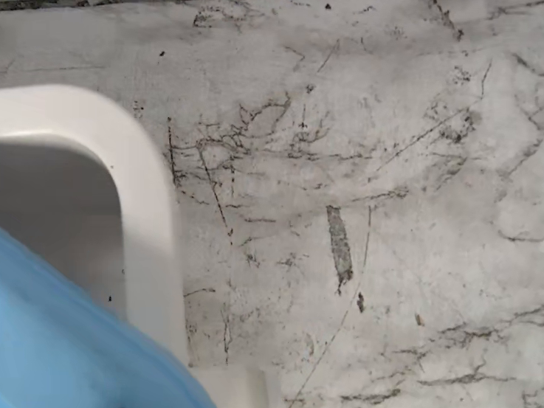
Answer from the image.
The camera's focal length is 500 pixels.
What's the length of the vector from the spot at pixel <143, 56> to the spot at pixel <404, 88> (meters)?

0.158 m.

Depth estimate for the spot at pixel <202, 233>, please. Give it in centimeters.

28.9 cm.

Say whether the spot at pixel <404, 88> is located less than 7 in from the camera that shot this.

No.

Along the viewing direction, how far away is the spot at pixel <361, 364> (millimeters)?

281 mm.

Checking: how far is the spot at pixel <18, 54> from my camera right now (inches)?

12.0 in.

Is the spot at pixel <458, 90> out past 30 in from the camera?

No.

